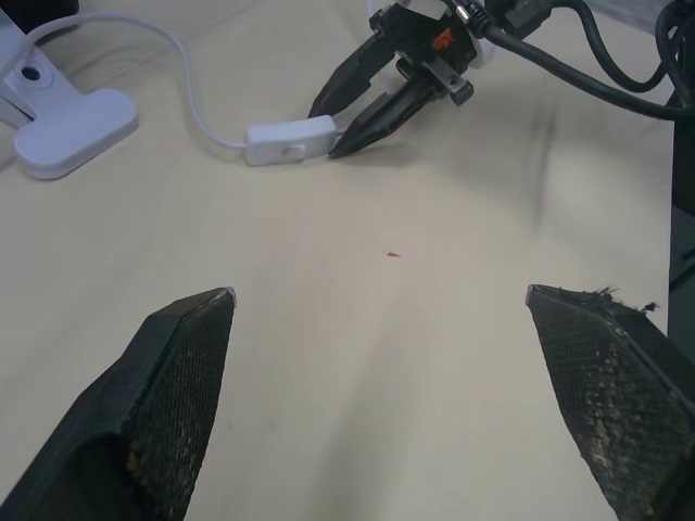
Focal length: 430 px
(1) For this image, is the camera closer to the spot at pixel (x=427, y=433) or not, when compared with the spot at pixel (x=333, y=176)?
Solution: Yes
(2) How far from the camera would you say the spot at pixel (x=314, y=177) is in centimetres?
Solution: 27.9cm
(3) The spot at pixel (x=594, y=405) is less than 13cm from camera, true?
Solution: Yes
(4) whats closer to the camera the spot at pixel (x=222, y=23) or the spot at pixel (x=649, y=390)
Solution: The spot at pixel (x=649, y=390)
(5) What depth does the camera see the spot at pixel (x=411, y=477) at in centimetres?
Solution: 18.4cm
